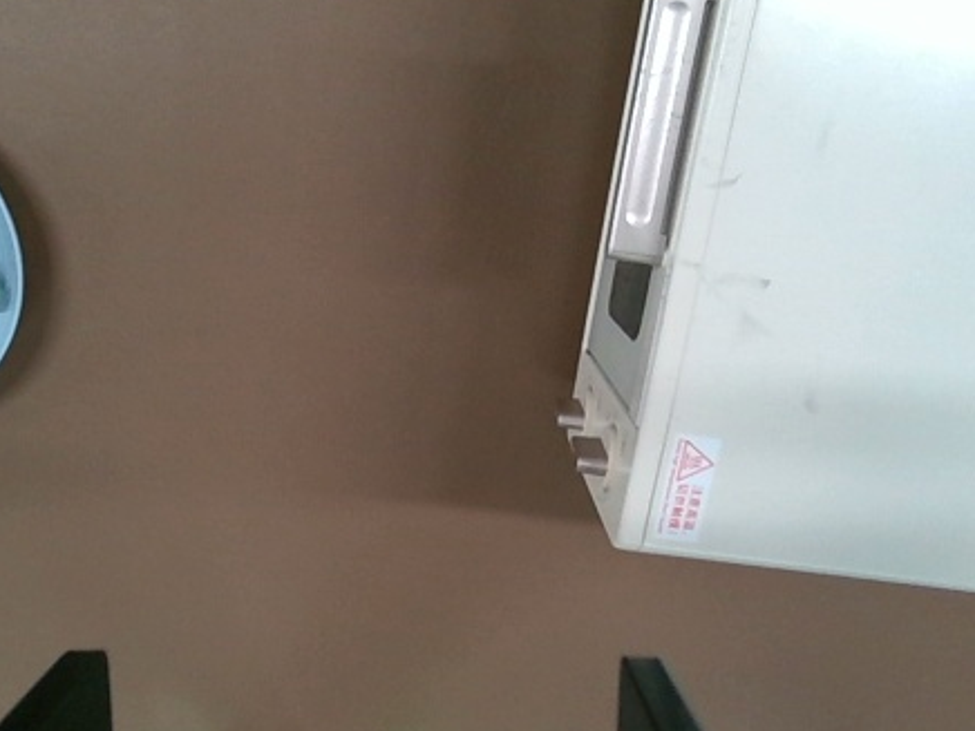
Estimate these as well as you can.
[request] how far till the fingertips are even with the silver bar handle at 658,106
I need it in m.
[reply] 0.253
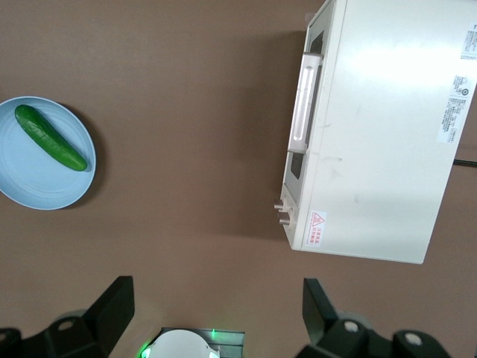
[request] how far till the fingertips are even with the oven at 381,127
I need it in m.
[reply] 0.240
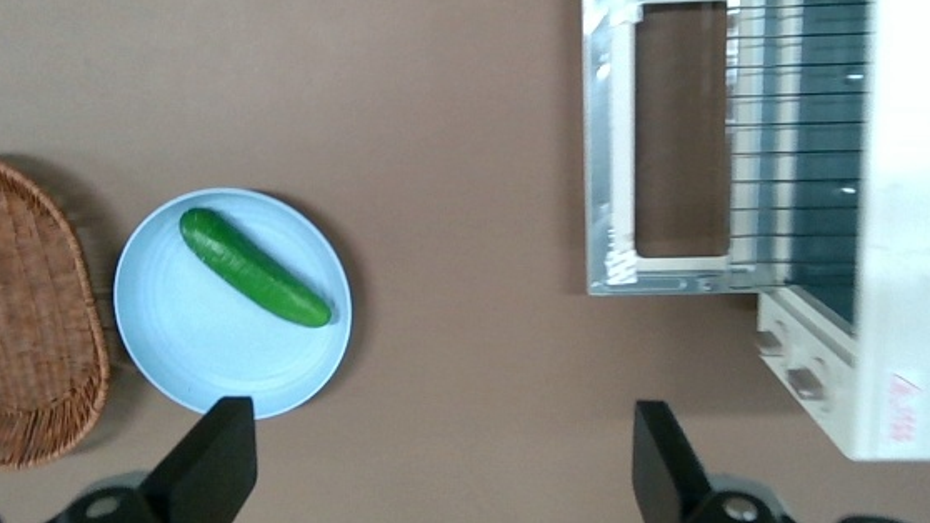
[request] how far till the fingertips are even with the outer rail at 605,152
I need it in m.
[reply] 0.425
